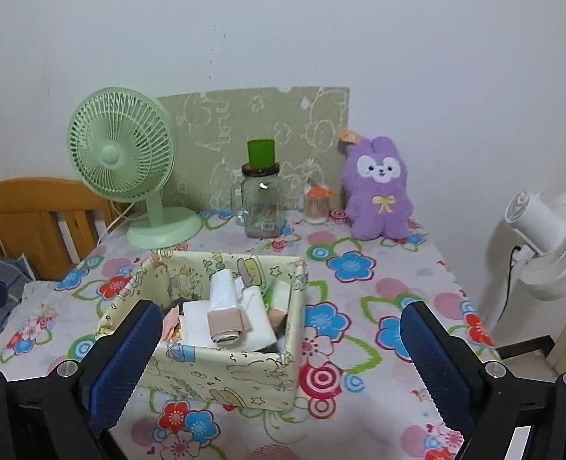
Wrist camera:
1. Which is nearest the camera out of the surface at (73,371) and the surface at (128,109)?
the surface at (73,371)
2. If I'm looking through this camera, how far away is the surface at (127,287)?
It's about 31.3 cm away.
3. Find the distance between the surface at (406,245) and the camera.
About 55.9 cm from the camera.
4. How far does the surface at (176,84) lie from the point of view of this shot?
Its depth is about 60.6 cm.
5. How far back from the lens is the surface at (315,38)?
55.0 cm or so.
